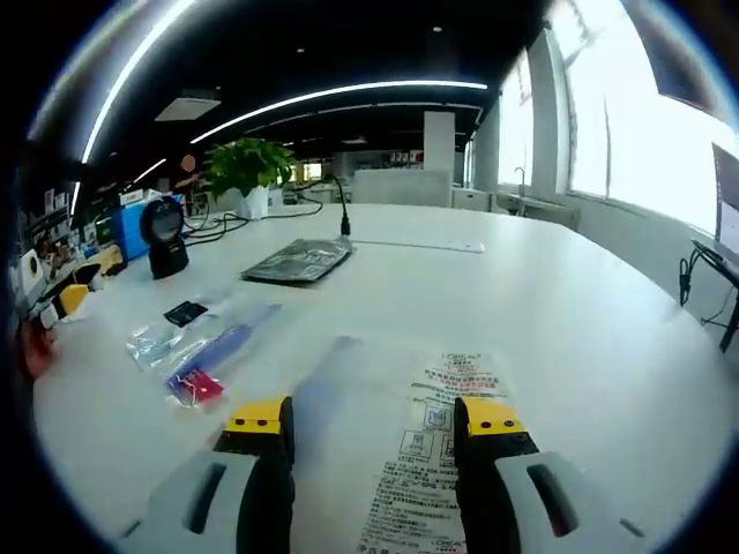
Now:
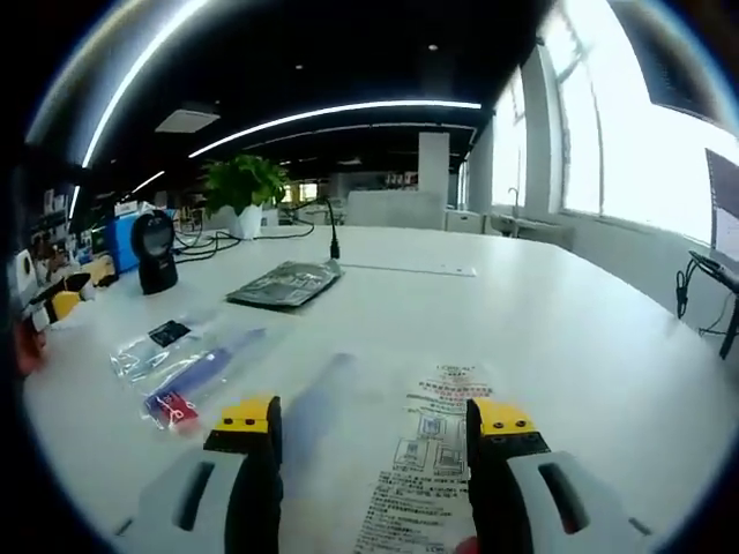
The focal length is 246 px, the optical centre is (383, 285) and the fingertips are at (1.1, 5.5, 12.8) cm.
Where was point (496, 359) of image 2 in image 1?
[501, 343]
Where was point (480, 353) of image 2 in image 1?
[485, 339]
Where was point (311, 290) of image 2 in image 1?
[324, 265]
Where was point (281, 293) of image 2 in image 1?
[295, 269]
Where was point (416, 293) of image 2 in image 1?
[426, 270]
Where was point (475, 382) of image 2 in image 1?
[480, 371]
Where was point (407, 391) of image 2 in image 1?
[412, 380]
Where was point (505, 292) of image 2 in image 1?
[510, 272]
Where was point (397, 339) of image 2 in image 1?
[409, 316]
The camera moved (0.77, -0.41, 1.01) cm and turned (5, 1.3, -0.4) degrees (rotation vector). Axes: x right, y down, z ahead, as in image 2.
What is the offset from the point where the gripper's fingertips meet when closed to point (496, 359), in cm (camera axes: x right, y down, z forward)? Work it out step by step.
Match in image 1: (501, 343)
Lens distortion: too large to triangulate
Depth ≈ 17.5 cm
Right of the camera ≈ 9.0 cm
Down from the camera ≈ 5.9 cm
From the fingertips = (right, down, depth) - fingertips = (9.0, 5.9, 17.5) - (1.1, 5.5, 12.8) = (7.9, 0.4, 4.7) cm
Between the fingers? no
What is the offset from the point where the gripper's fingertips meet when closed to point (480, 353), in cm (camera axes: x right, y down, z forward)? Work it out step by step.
Match in image 1: (485, 339)
Lens distortion: small
With the camera's turn undone = (485, 339) rotated by (-5, -1.3, 0.4) degrees = (480, 362)
Parallax in y = 362 - 353 = 9 px, too small to triangulate
Depth ≈ 18.3 cm
Right of the camera ≈ 7.9 cm
Down from the camera ≈ 5.6 cm
From the fingertips = (right, down, depth) - fingertips = (7.9, 5.6, 18.3) - (1.1, 5.5, 12.8) = (6.8, 0.1, 5.5) cm
Between the fingers? no
